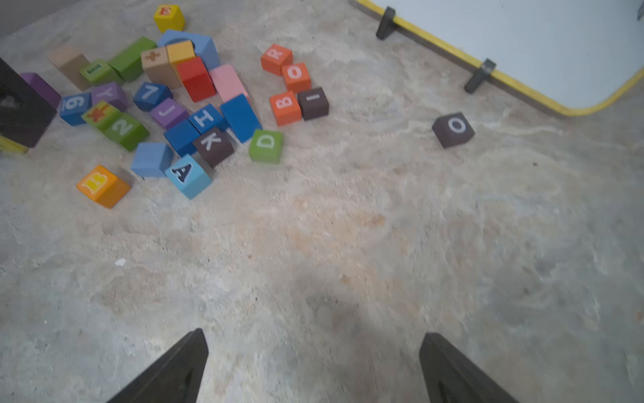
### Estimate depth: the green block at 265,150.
about 23.9 centimetres

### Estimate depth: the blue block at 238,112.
about 24.9 centimetres

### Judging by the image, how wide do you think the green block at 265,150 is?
about 3.4 centimetres

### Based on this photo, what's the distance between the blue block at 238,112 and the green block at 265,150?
about 5.4 centimetres

